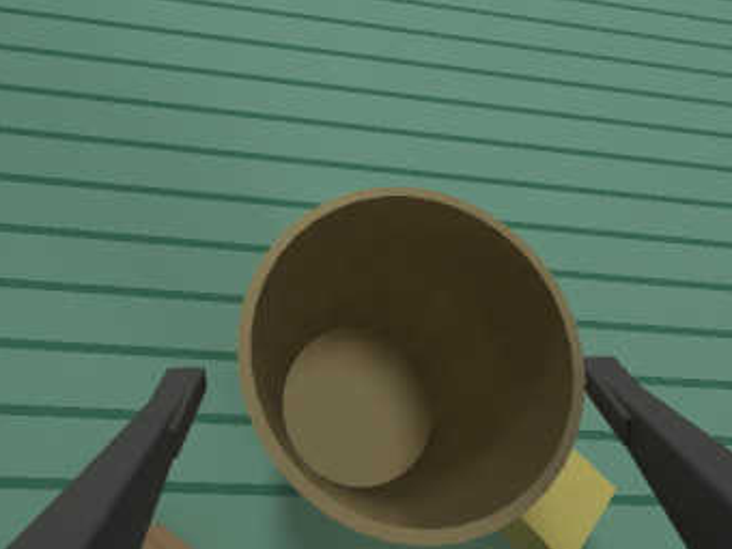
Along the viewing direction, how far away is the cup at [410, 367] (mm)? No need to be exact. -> I'd say 236 mm.
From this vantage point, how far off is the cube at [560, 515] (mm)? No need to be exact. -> I'd estimate 202 mm.
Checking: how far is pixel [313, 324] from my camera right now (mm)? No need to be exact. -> Around 219 mm.
